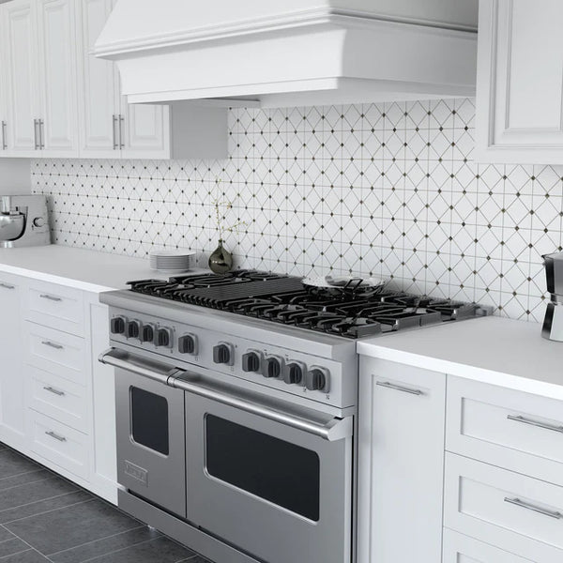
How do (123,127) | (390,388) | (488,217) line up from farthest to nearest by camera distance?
(123,127), (488,217), (390,388)

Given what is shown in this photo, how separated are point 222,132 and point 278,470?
168cm

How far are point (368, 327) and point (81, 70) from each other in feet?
7.33

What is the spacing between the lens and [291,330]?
259cm

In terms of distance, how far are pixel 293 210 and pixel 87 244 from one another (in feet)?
5.42

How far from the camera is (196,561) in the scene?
10.3ft

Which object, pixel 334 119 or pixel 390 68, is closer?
pixel 390 68

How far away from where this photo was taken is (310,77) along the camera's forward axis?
2.52 meters

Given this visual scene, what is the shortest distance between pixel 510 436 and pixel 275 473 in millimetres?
825

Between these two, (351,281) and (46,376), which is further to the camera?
(46,376)

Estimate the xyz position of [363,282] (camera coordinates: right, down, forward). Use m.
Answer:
(0.29, 0.00, 3.06)

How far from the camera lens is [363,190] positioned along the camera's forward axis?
3.24m

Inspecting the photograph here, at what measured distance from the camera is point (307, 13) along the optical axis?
239cm

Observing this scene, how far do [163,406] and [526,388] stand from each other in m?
1.48

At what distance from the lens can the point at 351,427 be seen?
249 centimetres

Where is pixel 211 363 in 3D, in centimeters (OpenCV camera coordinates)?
(-23, 27, 288)

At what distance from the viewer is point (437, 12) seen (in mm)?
2590

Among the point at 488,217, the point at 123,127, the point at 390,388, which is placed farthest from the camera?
the point at 123,127

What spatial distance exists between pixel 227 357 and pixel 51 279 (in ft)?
4.13

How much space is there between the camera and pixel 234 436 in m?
2.82

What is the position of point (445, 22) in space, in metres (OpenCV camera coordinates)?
(0.49, -0.78, 2.61)

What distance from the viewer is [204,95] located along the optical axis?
115 inches

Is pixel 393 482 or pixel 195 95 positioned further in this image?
pixel 195 95
